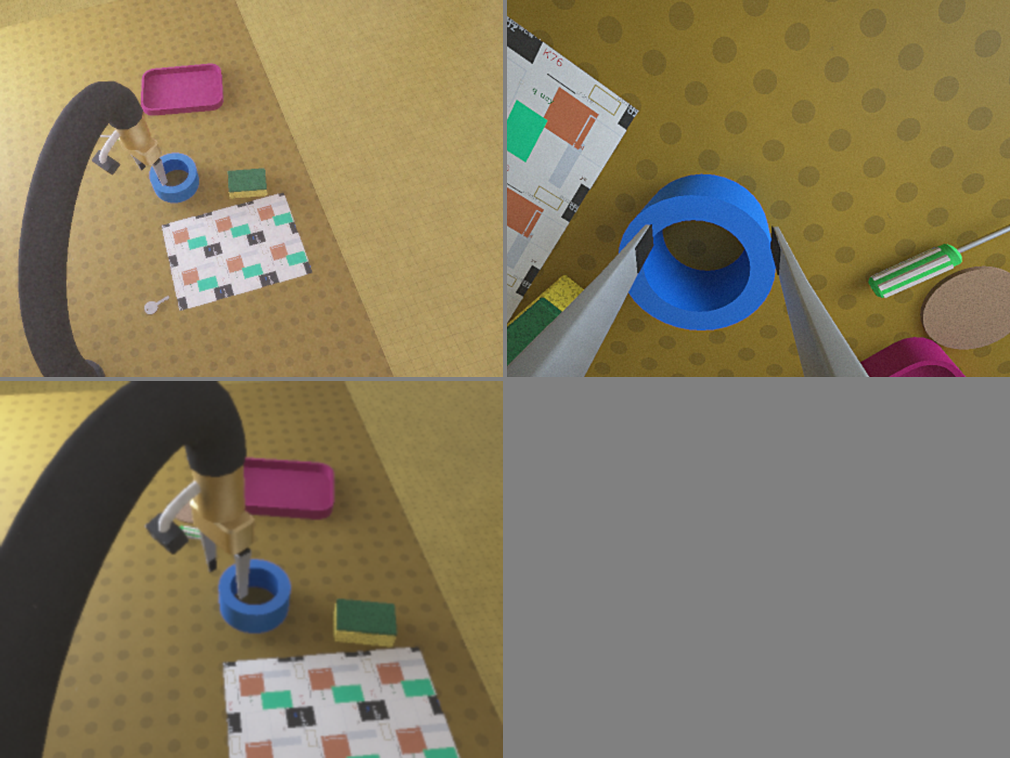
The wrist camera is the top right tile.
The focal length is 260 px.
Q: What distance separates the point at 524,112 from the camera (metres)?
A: The camera is 0.182 metres from the point at 524,112.
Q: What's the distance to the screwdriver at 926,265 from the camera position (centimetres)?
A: Depth: 23.2 centimetres.
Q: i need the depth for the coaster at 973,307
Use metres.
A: Approximately 0.267 metres.
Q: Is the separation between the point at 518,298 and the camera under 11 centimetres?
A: no
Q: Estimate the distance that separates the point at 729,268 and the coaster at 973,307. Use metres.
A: Estimated: 0.230 metres.
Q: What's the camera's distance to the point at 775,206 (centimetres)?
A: 22.3 centimetres, roughly.
